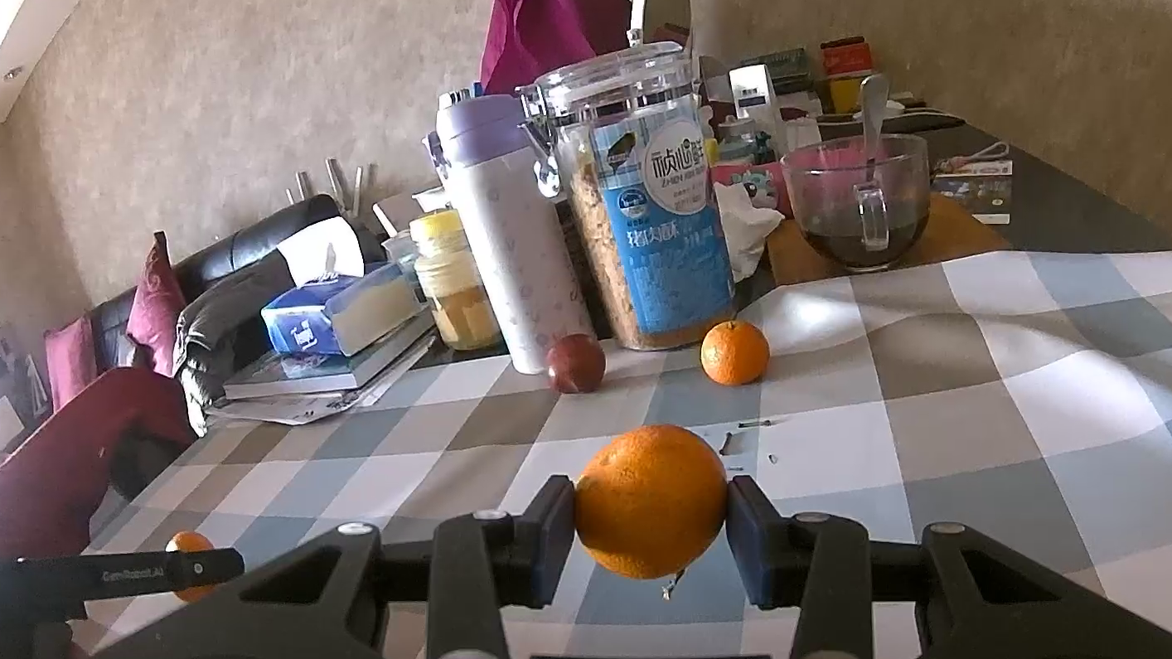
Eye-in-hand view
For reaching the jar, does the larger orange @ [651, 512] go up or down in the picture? up
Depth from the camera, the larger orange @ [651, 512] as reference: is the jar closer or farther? farther
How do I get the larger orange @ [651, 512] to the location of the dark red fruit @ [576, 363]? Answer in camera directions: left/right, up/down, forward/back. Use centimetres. left: 5 centimetres, up: 2 centimetres and forward: 24 centimetres
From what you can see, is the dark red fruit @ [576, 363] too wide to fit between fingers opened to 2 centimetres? yes
